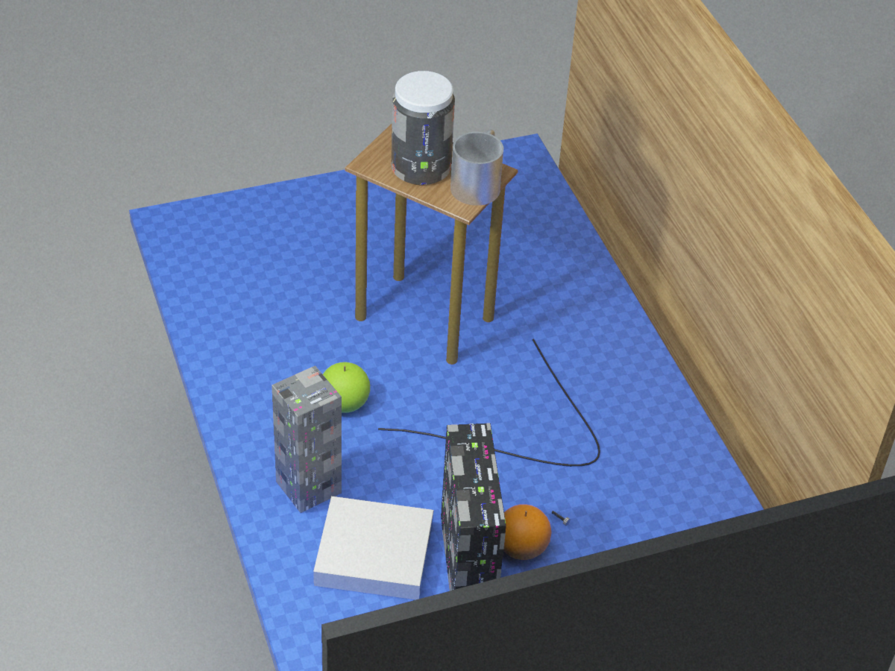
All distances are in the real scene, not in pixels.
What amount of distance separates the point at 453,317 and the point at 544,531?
0.396 m

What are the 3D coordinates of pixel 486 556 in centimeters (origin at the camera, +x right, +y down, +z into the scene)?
(5.1, 28.9, 221.4)

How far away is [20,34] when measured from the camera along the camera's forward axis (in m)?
4.494

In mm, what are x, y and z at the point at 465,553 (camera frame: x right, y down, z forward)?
(23, 284, 2205)

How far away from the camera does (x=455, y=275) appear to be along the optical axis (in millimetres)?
2510

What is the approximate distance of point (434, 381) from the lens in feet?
8.592

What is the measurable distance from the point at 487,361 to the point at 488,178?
1.182ft

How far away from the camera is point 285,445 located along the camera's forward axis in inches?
93.15

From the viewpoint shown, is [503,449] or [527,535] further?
[503,449]

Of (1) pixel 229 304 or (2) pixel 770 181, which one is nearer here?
(2) pixel 770 181

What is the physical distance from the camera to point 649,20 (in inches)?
103.47

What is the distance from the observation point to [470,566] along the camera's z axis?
7.302ft

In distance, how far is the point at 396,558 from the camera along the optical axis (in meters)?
2.335

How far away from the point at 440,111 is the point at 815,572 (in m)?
0.837

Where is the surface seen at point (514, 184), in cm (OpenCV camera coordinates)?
(11.7, -26.4, 295.8)

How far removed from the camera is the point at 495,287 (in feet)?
8.741

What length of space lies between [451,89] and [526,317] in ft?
1.575

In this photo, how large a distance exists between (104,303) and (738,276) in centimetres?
175.8

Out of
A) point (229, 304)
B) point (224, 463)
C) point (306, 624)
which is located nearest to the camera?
point (306, 624)

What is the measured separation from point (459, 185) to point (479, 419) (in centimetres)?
37.2

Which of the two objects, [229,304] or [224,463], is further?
[229,304]

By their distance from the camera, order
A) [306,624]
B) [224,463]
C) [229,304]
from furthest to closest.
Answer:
[229,304] > [224,463] > [306,624]

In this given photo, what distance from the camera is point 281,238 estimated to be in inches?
111.58
